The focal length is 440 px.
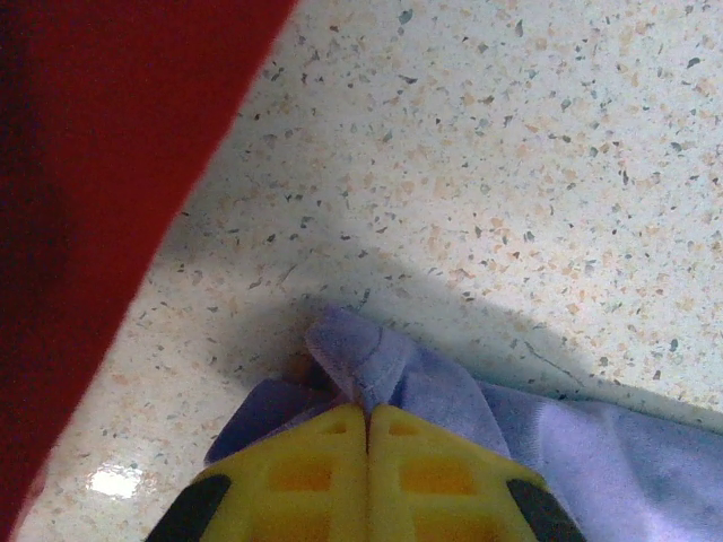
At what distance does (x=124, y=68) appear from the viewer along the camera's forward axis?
0.359 feet

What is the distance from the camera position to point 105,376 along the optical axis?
0.403 ft

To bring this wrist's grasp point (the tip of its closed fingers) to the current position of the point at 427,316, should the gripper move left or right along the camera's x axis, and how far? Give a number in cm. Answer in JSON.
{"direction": "right", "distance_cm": 1.9}

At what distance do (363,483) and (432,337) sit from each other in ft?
0.253

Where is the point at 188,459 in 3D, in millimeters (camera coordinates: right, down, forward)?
(-52, 56, 130)

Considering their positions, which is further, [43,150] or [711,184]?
[711,184]

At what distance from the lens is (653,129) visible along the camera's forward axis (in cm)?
13.6

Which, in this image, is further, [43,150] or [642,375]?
[642,375]

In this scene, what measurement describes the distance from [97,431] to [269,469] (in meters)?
0.085

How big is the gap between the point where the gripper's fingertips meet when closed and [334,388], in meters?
0.034

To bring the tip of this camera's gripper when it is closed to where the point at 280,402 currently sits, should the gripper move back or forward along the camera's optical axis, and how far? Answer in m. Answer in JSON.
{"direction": "forward", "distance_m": 0.024}

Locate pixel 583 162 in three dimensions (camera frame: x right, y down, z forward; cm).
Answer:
(6.8, -3.3, 13.5)

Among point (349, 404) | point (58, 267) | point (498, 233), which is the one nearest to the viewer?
point (349, 404)

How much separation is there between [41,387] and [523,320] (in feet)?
0.466

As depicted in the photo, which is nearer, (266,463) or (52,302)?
(266,463)

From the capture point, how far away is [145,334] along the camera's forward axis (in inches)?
4.83

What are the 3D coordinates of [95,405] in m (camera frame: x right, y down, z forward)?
(-0.075, 0.038, 0.123)

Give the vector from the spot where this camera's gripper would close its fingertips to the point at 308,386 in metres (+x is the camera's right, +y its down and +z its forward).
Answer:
(-0.017, 0.000, 0.036)

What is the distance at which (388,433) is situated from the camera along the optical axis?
0.077m

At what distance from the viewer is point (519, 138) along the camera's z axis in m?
0.130

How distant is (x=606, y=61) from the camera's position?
131mm

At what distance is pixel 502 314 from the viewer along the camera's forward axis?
5.43 inches

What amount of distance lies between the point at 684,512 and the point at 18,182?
21.3cm

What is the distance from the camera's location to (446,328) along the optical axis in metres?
0.136

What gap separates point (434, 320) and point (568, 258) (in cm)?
4.7

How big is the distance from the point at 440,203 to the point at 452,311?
1.30 inches

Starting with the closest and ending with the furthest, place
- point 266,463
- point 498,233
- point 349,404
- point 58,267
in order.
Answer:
1. point 266,463
2. point 349,404
3. point 58,267
4. point 498,233
